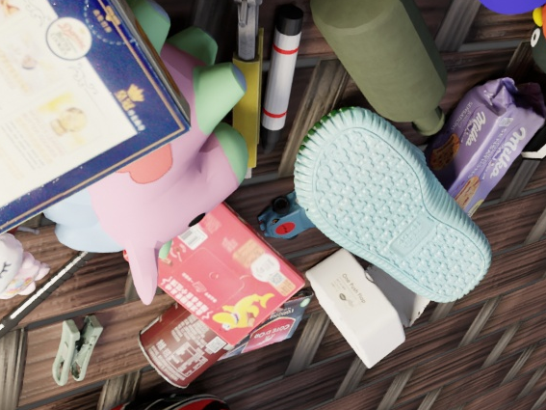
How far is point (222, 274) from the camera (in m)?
0.746
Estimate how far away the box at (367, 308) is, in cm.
96.5
